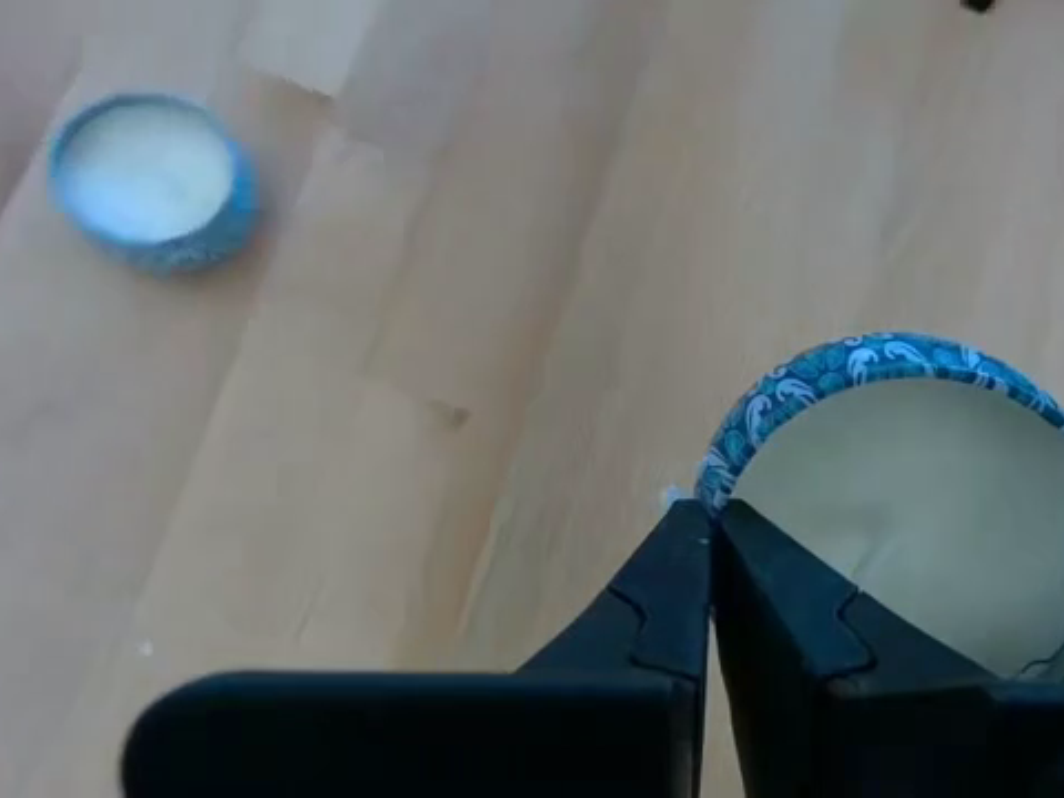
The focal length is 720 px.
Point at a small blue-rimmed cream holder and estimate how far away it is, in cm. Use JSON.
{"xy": [191, 251], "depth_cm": 26.5}
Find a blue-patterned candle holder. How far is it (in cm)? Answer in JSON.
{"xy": [856, 362], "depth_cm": 10.4}
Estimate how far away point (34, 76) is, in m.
0.28
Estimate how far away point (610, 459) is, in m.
0.17
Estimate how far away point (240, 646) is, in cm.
27.1
